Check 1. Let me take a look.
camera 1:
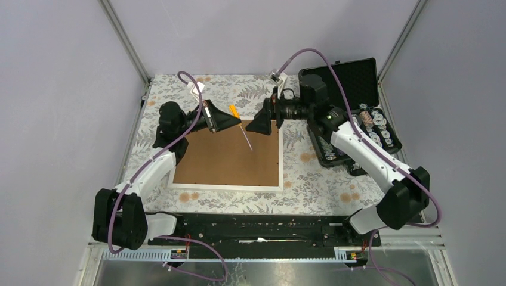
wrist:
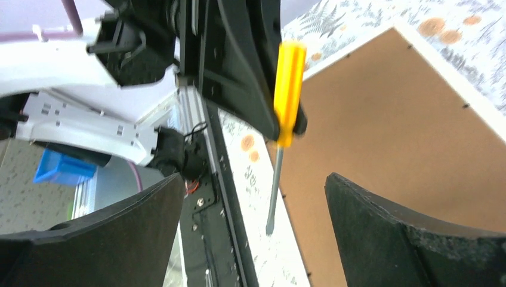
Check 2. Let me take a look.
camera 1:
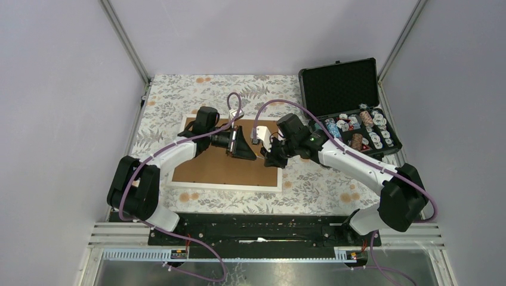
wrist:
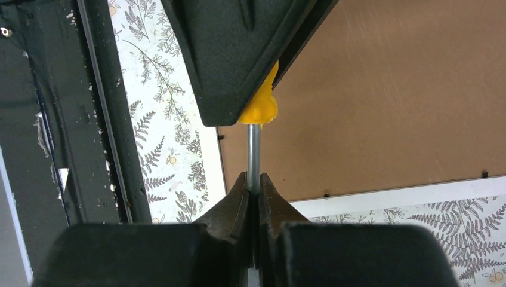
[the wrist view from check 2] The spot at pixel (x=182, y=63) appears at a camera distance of 0.275 meters.
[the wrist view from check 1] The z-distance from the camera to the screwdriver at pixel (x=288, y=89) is 0.156 meters.
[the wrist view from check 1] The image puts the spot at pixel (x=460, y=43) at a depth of 0.415 meters.
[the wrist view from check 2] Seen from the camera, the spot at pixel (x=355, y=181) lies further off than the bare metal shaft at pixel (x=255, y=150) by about 0.149 meters.
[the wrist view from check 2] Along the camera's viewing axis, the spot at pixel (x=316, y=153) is 0.251 meters out.
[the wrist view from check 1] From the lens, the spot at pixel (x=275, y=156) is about 0.520 meters away.
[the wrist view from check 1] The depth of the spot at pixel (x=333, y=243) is 0.382 meters.
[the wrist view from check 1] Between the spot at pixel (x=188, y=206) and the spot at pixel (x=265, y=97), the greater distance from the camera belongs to the spot at pixel (x=188, y=206).
